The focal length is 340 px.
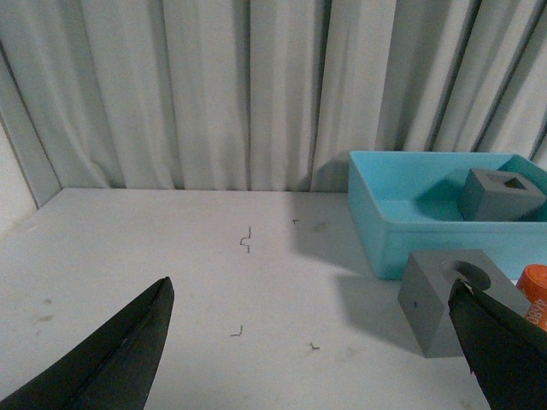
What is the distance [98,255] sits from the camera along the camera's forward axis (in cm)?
52.0

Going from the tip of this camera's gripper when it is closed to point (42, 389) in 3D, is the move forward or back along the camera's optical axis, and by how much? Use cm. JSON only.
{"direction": "back", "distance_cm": 4.1}

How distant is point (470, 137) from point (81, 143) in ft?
2.36

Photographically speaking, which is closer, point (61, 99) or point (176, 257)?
point (176, 257)

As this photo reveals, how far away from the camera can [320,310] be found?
43.4cm

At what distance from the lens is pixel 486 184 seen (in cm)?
53.9

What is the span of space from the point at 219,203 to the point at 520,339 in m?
0.60

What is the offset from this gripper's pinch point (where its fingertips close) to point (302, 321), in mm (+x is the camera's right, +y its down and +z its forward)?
(28, 115, 316)

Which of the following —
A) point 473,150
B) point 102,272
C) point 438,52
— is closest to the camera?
point 102,272

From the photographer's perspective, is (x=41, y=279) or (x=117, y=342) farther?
(x=41, y=279)

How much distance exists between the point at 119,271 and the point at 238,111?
0.33m

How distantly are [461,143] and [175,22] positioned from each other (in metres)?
0.53

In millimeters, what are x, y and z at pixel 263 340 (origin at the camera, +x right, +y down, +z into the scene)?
(-11, 151, 394)

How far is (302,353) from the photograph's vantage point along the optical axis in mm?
380

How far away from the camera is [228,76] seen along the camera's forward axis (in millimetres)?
564

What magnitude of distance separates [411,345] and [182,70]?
51.4 centimetres

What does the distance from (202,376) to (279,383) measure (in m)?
0.08

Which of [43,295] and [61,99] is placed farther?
[61,99]

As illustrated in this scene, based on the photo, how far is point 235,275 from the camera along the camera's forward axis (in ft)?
1.60

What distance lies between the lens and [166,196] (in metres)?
0.67

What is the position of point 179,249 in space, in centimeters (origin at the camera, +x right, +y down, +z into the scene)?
(-14.7, 6.2, 53.4)

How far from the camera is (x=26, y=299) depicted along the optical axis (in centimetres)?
44.2

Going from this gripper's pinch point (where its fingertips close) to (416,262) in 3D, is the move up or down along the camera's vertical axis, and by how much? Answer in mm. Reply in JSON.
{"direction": "down", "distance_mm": 39}

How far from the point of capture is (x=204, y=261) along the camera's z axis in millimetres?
512

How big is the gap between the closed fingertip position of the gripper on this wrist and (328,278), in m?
0.40

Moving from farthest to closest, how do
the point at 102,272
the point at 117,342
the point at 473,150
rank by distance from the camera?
the point at 473,150
the point at 102,272
the point at 117,342

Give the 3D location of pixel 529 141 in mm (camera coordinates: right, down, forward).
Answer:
(475, -128, 627)
